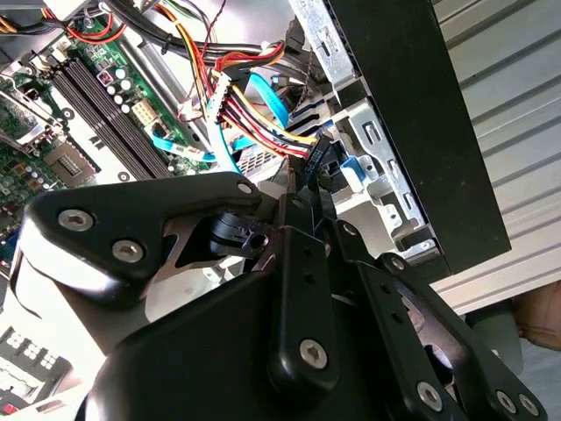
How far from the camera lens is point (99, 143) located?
1.101 feet

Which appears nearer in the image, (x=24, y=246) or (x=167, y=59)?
(x=24, y=246)

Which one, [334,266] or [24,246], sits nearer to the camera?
[24,246]

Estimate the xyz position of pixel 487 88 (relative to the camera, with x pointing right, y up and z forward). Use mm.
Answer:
(194, 112, 319)

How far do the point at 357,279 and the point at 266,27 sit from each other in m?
0.262

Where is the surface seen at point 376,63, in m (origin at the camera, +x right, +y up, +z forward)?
(0.042, 0.062, 0.148)

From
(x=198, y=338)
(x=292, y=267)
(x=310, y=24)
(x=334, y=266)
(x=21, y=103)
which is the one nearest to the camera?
(x=198, y=338)

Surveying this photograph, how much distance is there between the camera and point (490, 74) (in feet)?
1.026

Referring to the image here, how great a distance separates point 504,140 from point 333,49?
28.1cm

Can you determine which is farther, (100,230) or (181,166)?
(181,166)

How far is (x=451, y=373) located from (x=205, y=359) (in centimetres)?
7.0

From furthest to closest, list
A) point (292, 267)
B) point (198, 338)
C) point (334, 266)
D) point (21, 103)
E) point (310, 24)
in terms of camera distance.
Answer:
point (21, 103) > point (310, 24) > point (334, 266) > point (292, 267) > point (198, 338)

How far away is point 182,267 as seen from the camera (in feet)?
0.333

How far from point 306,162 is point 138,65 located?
8.88 inches

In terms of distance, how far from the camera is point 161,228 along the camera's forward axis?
81 mm

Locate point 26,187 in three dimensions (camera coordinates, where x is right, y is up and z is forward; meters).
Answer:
(-0.265, 0.023, 0.361)

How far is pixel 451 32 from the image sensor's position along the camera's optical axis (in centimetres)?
29.6

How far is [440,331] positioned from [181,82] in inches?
11.70

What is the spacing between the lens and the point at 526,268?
42.3 centimetres

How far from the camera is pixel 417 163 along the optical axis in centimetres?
17.1

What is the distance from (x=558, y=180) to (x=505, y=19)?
18.3cm

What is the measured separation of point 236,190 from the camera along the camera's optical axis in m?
0.110

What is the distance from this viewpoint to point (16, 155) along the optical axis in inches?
13.55
